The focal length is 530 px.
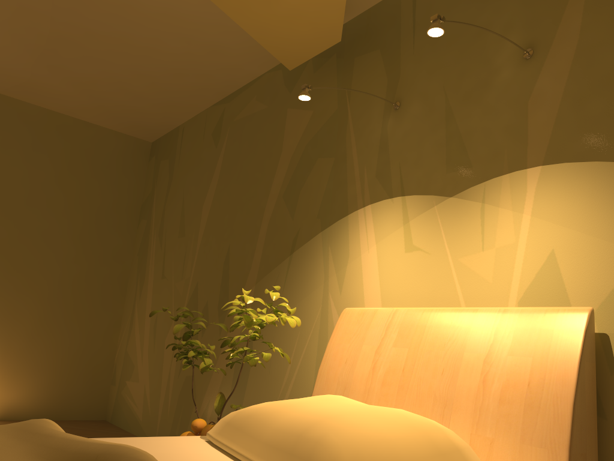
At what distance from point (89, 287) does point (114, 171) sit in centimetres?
101

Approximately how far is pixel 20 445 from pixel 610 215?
5.44 feet

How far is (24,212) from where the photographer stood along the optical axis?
411 cm

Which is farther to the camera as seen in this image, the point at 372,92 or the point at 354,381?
the point at 372,92

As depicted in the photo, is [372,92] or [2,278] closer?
[372,92]

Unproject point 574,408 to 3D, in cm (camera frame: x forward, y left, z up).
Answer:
(136, -68, -45)

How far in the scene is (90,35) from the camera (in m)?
3.16

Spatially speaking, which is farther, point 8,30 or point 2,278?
point 2,278

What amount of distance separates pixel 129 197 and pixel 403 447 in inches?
154

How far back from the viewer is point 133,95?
3.91 meters

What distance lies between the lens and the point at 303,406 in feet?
5.03

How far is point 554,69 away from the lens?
70.4 inches

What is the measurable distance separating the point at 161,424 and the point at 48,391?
117 cm

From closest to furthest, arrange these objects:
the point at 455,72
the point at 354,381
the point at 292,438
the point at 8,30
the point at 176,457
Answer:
the point at 292,438 → the point at 176,457 → the point at 354,381 → the point at 455,72 → the point at 8,30

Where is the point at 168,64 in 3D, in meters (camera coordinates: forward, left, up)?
(3.42, 0.89, 1.07)

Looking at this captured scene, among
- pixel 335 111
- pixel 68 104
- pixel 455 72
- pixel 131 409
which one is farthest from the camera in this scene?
pixel 68 104

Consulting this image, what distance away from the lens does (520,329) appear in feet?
5.21

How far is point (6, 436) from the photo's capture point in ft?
4.31

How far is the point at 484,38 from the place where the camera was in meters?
2.05

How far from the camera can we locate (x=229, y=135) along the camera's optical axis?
3616 millimetres

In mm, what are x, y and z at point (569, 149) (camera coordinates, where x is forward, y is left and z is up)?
(1687, -834, 258)

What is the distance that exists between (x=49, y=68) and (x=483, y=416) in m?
3.49

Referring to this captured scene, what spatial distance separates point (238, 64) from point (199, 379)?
1.96 metres
